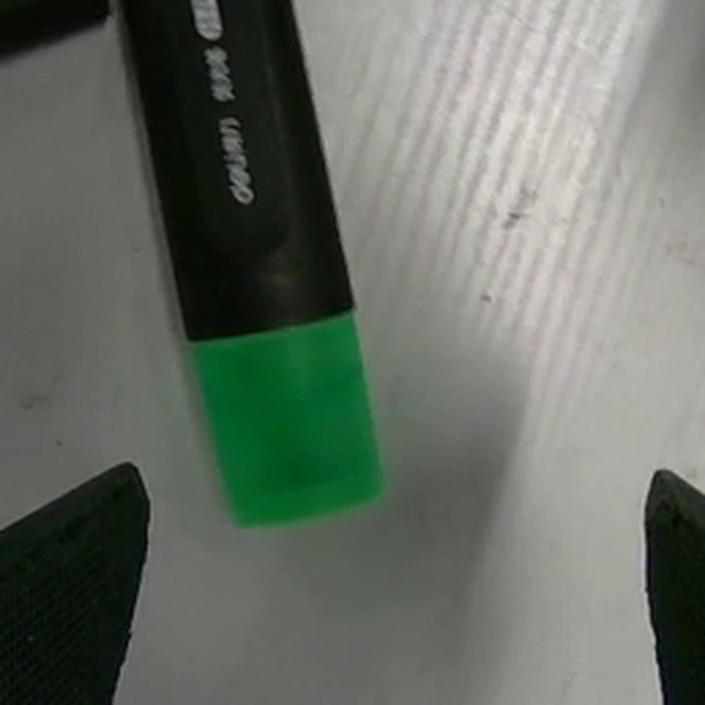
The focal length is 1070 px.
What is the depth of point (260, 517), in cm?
17.5
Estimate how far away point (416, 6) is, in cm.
17.5
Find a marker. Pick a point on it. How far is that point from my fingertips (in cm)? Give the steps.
Where the fingertips would meet: pixel (389, 493), depth: about 14.9 cm
Marker: pixel (250, 214), depth: about 16.3 cm
Ahead = object depth - fingertip depth = 16.3 - 14.9 = 1.4 cm
Right of the fingertips: about -2.2 cm
Down from the fingertips: about -4.1 cm
Distance = sqrt(ahead^2 + right^2 + down^2) = sqrt(1.4^2 + (-2.2)^2 + (-4.1)^2) = 4.9 cm
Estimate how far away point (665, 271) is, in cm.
19.0
